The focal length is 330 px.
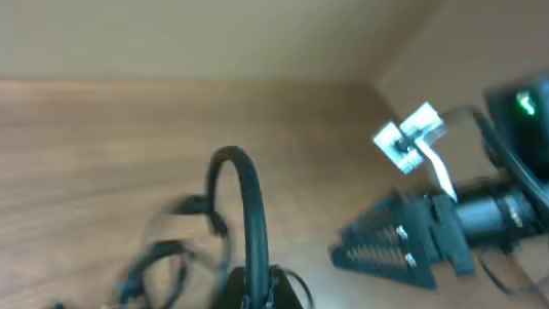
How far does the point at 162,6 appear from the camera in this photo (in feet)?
1.701

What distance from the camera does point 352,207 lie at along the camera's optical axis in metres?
0.647

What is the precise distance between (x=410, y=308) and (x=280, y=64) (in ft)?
1.820

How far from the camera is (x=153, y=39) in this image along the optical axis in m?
0.556

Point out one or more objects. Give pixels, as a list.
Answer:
- cable strand [251,213]

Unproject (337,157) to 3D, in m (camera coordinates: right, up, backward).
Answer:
(0.134, -0.007, -0.722)

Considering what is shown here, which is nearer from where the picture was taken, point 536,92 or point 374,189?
point 536,92

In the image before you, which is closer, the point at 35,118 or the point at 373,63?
the point at 35,118

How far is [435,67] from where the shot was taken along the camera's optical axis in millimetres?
920

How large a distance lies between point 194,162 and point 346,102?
0.486 meters

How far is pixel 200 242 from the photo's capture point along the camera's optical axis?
0.462m

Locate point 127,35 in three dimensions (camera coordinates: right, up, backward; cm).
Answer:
(-23.5, 19.0, -52.8)

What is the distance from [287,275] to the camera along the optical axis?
494 mm

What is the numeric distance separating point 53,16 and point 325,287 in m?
0.555

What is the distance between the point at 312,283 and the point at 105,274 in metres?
0.293

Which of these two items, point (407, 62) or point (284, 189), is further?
point (407, 62)

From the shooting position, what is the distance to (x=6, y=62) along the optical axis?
464mm

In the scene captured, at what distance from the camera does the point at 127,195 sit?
456 mm
